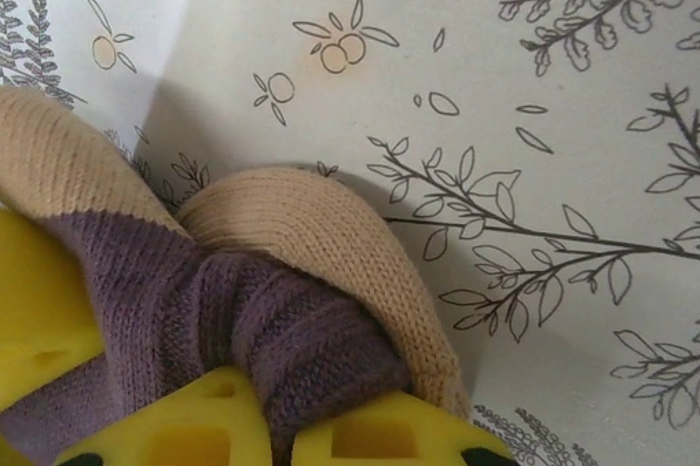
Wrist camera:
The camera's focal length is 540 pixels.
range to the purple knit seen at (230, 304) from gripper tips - 0.020 metres
